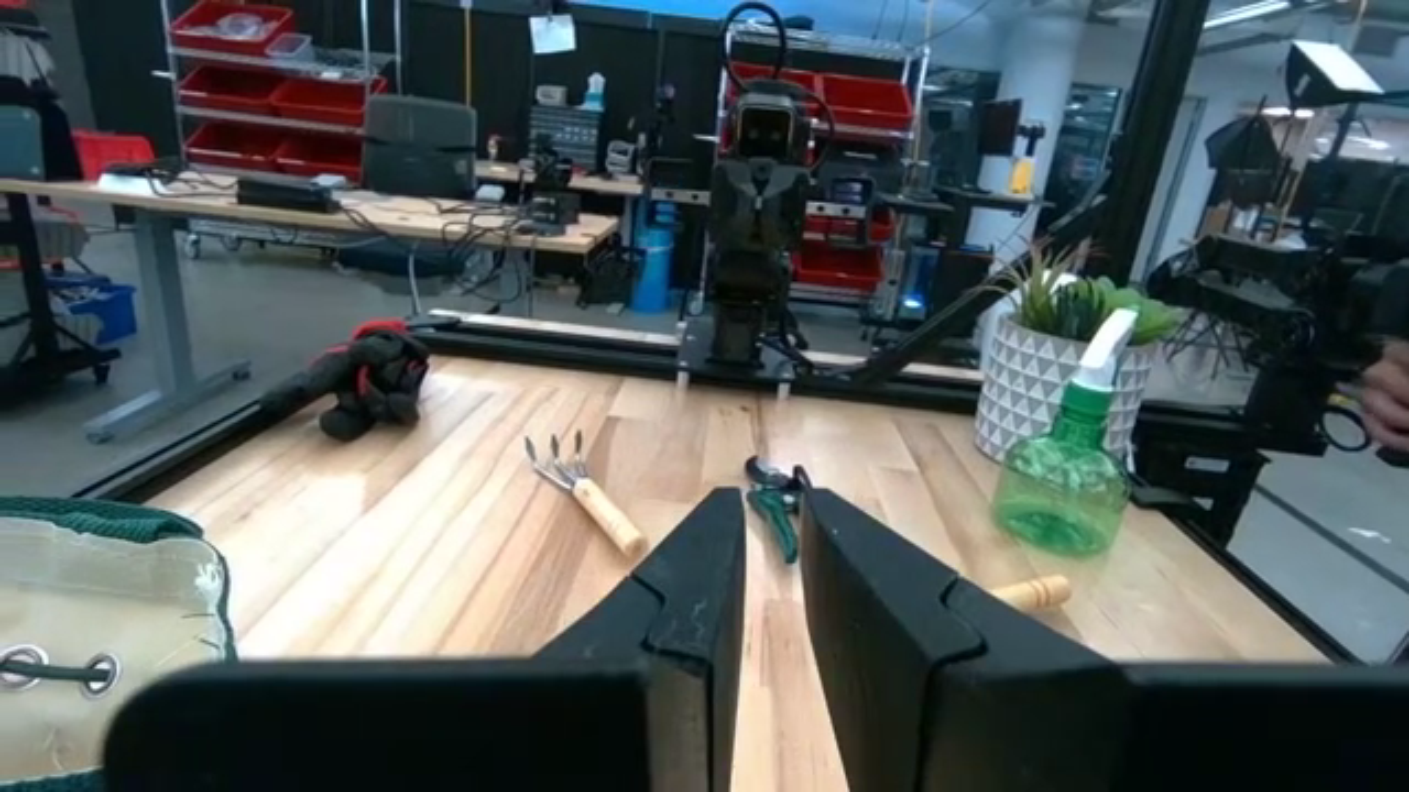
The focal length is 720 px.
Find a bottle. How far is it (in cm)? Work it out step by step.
Location: (1064, 485)
Edges: (1048, 551), (1105, 323)
Size in the image = sqrt((1105 - 1048)^2 + (551 - 323)^2) = 235 px
Physical size ≈ 16.6 cm
Distance from the camera = focal length * physical size / size in the image = 720 * 16.6 / 235 = 50.9 cm
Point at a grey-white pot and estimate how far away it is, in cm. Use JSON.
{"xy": [1029, 359], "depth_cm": 60.7}
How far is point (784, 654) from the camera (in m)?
0.37
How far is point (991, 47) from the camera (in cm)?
455.3
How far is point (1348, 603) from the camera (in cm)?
212.5
